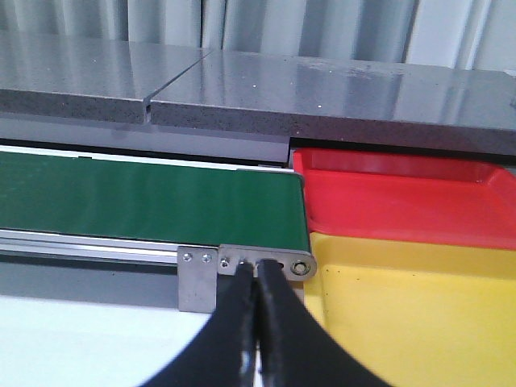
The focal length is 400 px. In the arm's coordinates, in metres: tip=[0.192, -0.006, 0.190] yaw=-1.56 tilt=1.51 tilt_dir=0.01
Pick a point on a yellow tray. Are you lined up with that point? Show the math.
Yellow tray: pixel (423, 312)
Spot straight below the gripper: below the image
Error right in the image ~ 0.149 m
Error up in the image ~ 0.190 m
Image right, in the arm's axes = (cos(yaw), sin(yaw)) = (cos(-1.56), sin(-1.56)) = (0.011, -1.000)
Image up, in the arm's axes = (-sin(yaw), cos(yaw)) = (1.000, 0.011)
Move = error right * image right + error up * image up = 0.149 * (0.011, -1.000) + 0.190 * (1.000, 0.011) = (0.192, -0.147) m
Goal = tip + move = (0.192, -0.006) + (0.192, -0.147) = (0.384, -0.153) m
Distance to move = sqrt(0.192**2 + (-0.147)**2) = 0.242 m
Lined up (within 0.02 m)? 0.242 >= 0.02, so no
